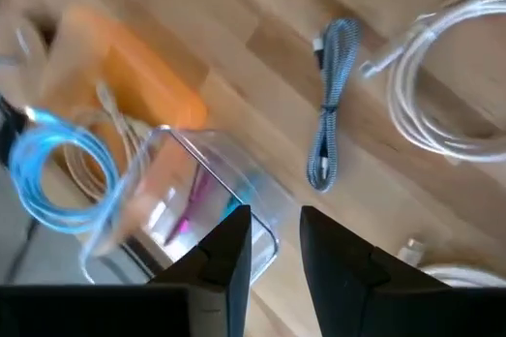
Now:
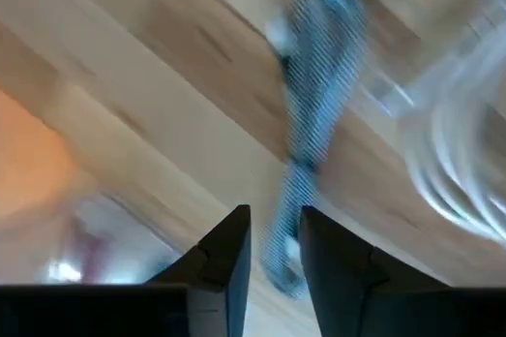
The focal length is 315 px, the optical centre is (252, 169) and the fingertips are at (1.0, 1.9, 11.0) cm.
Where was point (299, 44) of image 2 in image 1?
[328, 45]
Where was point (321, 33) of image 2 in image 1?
[335, 37]
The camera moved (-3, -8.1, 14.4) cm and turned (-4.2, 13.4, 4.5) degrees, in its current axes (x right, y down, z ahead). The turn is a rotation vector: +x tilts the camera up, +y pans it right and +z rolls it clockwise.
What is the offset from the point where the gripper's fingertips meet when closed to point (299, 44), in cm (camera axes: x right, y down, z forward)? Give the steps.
Match in image 1: (328, 45)
Lens distortion: small
Corrected for the turn = (328, 45) rotated by (4.2, -13.4, -4.5) degrees = (243, 18)
Disparity in x = 243 − 299 = -56 px
Pixels from centre = 243 − 252 = -9 px
Depth = (focal length × move right − pixels from centre × move ahead) ÷ disparity = (315 × (-3) − (-9) × 14.4) ÷ (-56) = (-945 − (-129.6)) ÷ (-56) = -815.4 ÷ (-56) = 14.6 cm
Right of the camera = (x − centre x) × depth ÷ focal length = (299 − 252) × 14.6 ÷ 315 = 2.2 cm
Down from the camera = (y − centre y) × depth ÷ focal length = (44 − 169) × 14.6 ÷ 315 = -5.8 cm
Offset = (right, down, depth) − fingertips = (2.2, -5.8, 14.6) − (1.0, 1.9, 11.0) = (1.2, -7.7, 3.6) cm
Is that point where the fingertips would close? no
